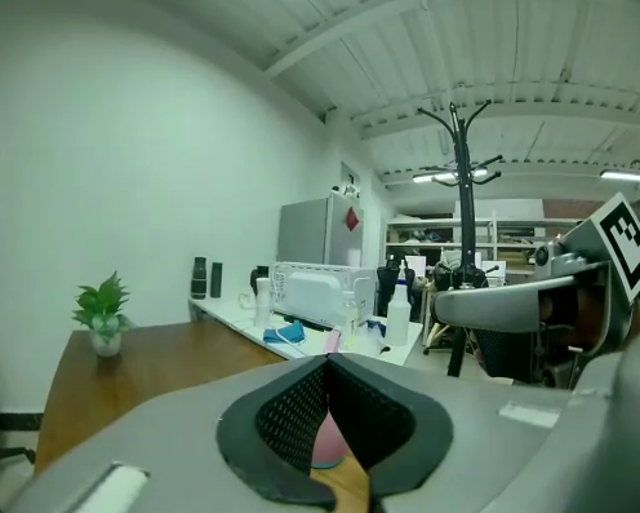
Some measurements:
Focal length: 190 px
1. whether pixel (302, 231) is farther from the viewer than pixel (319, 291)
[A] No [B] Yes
B
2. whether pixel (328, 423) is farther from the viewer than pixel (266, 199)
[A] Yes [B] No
B
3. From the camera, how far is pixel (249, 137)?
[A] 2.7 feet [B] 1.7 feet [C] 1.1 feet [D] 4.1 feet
D
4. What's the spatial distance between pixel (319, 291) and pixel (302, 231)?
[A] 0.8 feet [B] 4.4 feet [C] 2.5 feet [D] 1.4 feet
C
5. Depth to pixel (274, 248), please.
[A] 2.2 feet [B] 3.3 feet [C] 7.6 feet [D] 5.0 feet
D
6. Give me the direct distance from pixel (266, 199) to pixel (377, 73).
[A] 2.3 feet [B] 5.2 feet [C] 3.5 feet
B
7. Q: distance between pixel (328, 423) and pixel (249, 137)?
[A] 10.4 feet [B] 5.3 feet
B
